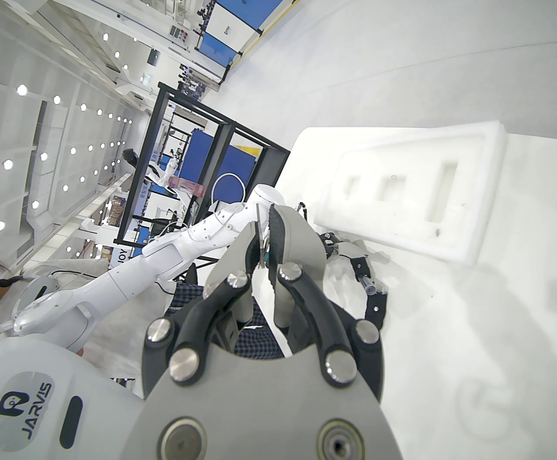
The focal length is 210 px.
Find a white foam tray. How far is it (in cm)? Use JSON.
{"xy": [479, 196], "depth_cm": 26.1}
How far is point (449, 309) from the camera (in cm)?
28.1
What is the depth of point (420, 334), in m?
0.303
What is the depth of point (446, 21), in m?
1.046
